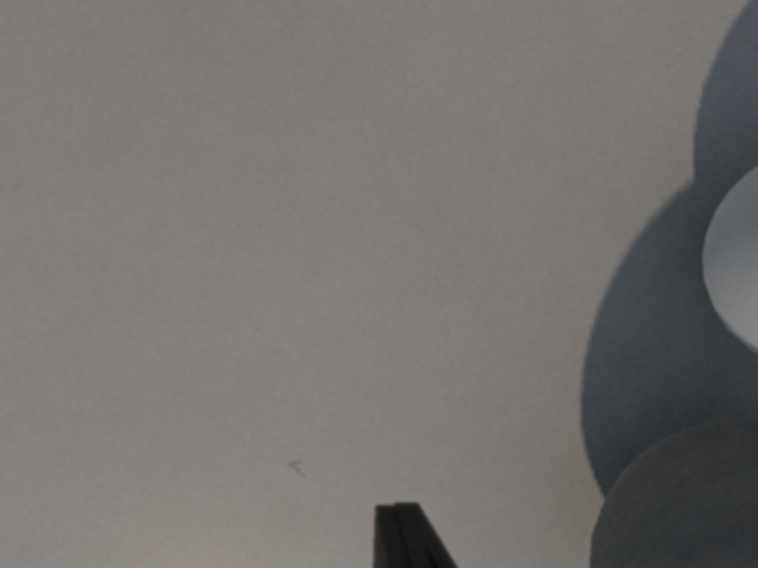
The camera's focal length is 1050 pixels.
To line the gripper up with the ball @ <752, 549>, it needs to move 9 cm to the right.
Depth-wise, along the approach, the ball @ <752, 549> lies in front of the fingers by 3 cm.
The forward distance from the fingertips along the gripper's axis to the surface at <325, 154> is 8 cm.
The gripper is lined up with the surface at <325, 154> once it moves 3 cm to the right and 3 cm up.
